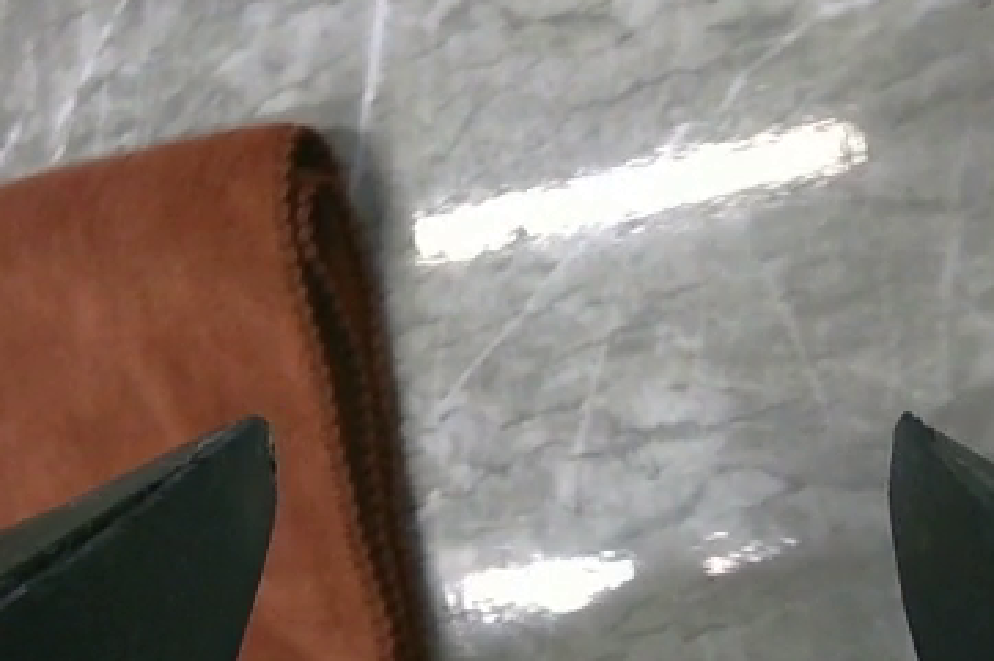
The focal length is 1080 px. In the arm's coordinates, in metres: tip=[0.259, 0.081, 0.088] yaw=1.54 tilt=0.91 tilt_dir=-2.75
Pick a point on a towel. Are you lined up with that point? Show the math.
Towel: pixel (20, 407)
Where the gripper would land if lowered vertically: (775, 383)
Error right in the picture ≈ -0.225 m
Error up in the picture ≈ -0.020 m
Picture right, in the arm's axes = (cos(yaw), sin(yaw)) = (cos(1.54), sin(1.54)) = (0.031, 1.000)
Picture up, in the arm's axes = (-sin(yaw), cos(yaw)) = (-1.000, 0.031)
Move = error right * picture right + error up * picture up = -0.225 * (0.031, 1.000) + (-0.020) * (-1.000, 0.031) = (0.013, -0.226) m
New position = tip + move = (0.259, 0.081) + (0.013, -0.226) = (0.272, -0.145) m
Length of the move = sqrt(0.013^2 + (-0.226)^2) = 0.226 m
Lined up (within 0.02 m)? 0.226 >= 0.02, so no
